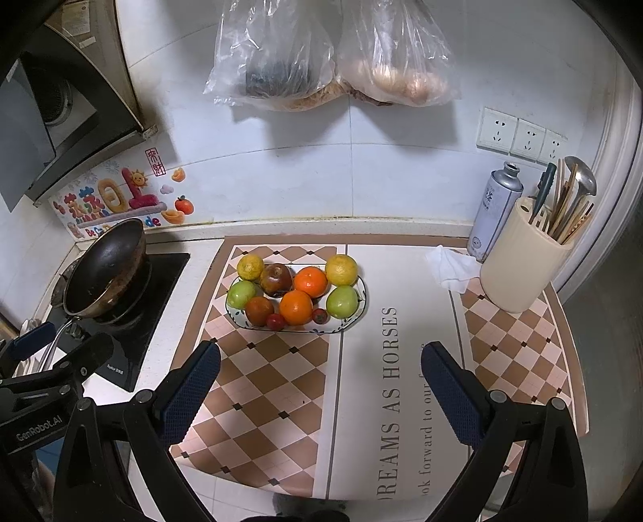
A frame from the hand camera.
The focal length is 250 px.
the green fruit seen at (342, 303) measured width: 0.05 m.
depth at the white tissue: 0.49 m.
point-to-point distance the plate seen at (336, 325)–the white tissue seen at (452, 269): 0.28 m.
